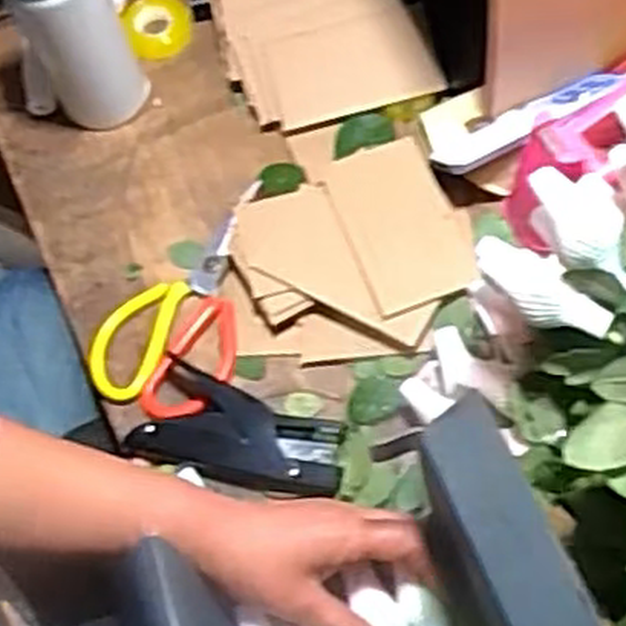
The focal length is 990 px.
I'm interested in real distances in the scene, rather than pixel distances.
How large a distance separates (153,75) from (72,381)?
292 millimetres

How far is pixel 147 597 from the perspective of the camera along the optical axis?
51.2 centimetres

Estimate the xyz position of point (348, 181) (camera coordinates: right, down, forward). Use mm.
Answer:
(28, -104, 790)

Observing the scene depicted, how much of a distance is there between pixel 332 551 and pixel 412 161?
13.39 inches

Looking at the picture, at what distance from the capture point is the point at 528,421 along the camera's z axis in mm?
614

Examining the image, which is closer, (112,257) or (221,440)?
(221,440)

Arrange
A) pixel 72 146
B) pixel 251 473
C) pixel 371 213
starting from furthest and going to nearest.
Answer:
pixel 72 146 > pixel 371 213 > pixel 251 473

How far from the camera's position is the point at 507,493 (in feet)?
1.591

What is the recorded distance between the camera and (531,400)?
2.011 feet

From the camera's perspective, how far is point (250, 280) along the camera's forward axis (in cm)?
75.9

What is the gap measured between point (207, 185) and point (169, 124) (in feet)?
0.246

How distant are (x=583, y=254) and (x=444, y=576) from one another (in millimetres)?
208

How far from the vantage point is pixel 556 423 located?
1.981ft

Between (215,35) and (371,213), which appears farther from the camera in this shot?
(215,35)

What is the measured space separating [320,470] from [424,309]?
0.141 m

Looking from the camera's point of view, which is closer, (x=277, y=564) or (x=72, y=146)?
(x=277, y=564)

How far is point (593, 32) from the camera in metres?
0.778

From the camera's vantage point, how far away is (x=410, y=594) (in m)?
0.611

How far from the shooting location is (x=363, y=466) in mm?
703

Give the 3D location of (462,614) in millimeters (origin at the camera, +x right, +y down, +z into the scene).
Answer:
(88, 177, 575)

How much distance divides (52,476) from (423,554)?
0.219 m

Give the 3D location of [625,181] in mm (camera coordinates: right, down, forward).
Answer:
(192, -81, 601)

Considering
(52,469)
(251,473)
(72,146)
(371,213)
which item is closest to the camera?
(52,469)
